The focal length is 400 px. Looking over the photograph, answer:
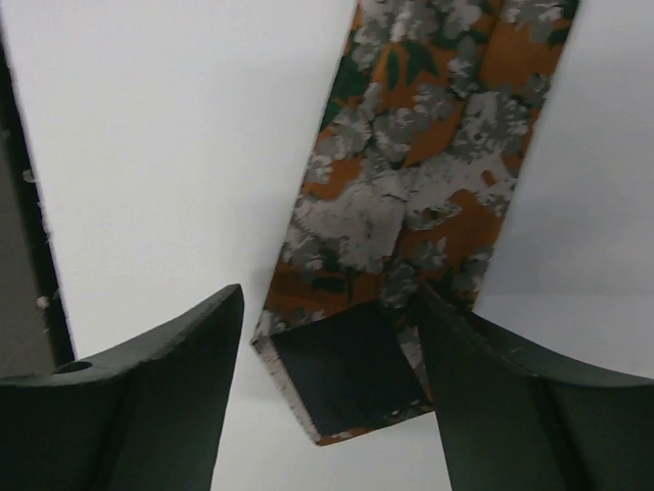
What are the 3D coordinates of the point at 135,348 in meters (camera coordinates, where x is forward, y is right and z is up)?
(0.086, -0.042, -0.023)

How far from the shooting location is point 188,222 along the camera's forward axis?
0.550ft

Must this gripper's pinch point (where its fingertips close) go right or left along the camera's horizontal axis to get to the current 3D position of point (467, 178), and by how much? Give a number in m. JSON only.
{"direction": "right", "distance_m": 0.049}

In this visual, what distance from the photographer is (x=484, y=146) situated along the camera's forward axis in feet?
0.45

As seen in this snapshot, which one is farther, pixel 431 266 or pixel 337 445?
pixel 337 445

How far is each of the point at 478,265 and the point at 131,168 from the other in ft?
0.48

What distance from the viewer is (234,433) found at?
186 millimetres

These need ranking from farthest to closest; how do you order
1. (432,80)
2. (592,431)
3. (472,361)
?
(432,80) → (472,361) → (592,431)

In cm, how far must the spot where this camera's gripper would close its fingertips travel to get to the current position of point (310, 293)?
0.6

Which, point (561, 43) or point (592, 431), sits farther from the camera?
point (561, 43)

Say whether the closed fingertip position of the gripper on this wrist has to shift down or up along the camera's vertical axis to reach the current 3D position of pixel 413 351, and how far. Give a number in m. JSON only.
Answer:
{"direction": "down", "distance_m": 0.024}

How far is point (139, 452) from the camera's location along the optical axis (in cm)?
7.0

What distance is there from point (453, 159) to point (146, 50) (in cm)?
12.5

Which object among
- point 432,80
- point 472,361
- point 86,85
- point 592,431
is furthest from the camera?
point 86,85

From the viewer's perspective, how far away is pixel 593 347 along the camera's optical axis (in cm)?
15.4

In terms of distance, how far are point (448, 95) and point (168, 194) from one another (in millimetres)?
116

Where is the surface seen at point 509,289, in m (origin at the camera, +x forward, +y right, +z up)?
(0.154, 0.070, -0.018)

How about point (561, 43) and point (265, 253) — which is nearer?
point (561, 43)

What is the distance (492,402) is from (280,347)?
95mm

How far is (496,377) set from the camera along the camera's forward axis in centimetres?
7.6

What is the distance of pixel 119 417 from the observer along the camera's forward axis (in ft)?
0.21

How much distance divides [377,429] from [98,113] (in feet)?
0.57

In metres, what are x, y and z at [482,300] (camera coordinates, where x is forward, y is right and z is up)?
(0.156, 0.061, -0.022)

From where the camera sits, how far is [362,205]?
0.14 m

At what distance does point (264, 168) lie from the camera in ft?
0.52

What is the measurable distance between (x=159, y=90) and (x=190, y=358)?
115 millimetres

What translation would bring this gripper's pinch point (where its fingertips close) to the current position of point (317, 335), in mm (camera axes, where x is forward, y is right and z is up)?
(4, -4, -18)
